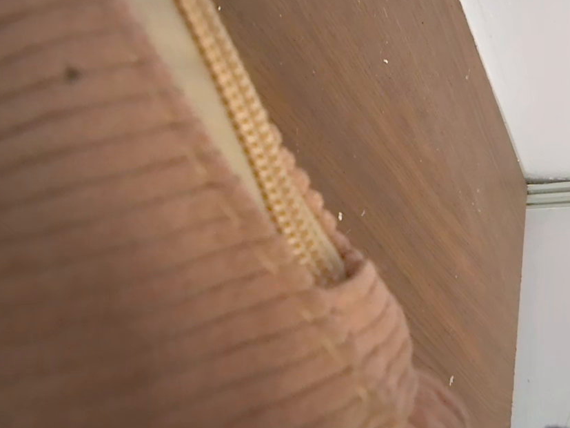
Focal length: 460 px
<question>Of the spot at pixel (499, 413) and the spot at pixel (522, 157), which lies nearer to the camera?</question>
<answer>spot at pixel (499, 413)</answer>
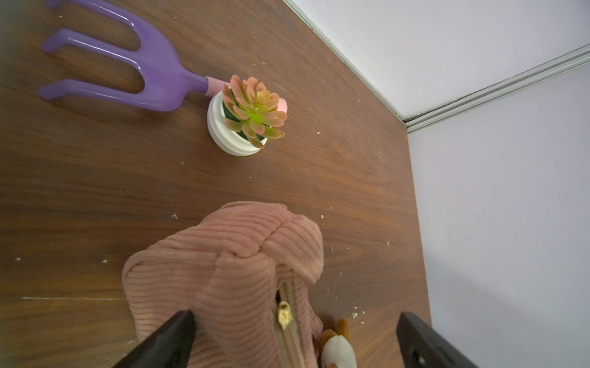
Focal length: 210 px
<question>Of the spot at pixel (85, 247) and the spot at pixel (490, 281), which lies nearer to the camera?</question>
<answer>spot at pixel (85, 247)</answer>
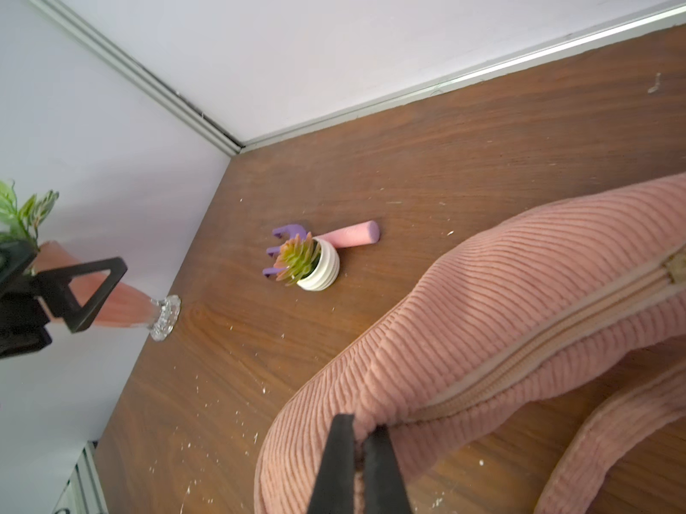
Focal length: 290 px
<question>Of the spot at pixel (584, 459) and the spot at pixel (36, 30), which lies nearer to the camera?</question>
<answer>spot at pixel (584, 459)</answer>
